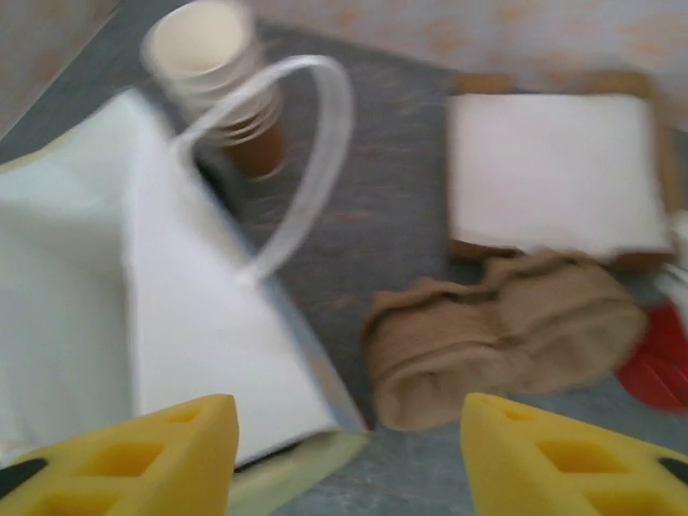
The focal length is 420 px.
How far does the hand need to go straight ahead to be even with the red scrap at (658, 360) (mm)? 180 mm
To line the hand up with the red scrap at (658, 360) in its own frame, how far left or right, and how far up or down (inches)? 9.2 in right, 5.4 in down
